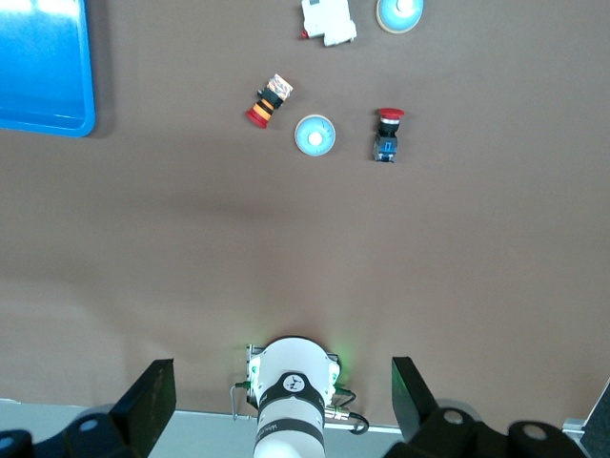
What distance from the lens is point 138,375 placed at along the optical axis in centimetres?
80.2

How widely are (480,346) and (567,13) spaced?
595 mm

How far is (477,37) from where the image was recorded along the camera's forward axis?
0.533m

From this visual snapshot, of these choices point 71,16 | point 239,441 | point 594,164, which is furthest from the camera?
point 239,441

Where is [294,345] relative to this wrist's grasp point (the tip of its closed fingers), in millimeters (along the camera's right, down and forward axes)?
(-13, 170, 569)

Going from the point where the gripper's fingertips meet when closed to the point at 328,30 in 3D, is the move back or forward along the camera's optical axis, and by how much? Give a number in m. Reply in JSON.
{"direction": "forward", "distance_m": 0.338}

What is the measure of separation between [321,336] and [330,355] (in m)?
0.052

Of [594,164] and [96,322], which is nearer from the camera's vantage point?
[594,164]

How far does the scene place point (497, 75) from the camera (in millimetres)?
552

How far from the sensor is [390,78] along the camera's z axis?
55.7 cm

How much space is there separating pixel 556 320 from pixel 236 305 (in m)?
0.633

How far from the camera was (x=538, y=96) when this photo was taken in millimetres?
563

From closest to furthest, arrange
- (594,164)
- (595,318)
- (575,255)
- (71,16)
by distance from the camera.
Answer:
(71,16), (594,164), (575,255), (595,318)

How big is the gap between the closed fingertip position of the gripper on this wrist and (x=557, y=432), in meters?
0.103

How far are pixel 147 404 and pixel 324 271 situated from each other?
573mm

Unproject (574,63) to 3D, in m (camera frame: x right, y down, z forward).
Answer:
(0.397, -0.248, 0.543)

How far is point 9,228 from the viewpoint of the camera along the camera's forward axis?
66.7 centimetres

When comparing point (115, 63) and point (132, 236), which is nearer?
point (115, 63)

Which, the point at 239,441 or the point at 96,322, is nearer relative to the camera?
the point at 96,322

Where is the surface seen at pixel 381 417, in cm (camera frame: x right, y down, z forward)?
(17.0, 42.7, 83.8)

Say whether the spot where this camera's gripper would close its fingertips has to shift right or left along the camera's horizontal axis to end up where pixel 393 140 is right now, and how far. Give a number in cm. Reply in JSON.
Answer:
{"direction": "right", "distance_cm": 14.1}

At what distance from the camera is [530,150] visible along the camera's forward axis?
594mm

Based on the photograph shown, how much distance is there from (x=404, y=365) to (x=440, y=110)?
526mm

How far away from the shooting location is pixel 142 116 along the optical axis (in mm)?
584

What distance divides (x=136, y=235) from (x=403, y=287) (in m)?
0.504

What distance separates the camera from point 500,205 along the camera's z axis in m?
0.633

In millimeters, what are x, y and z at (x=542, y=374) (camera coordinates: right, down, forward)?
(504, 308, 781)
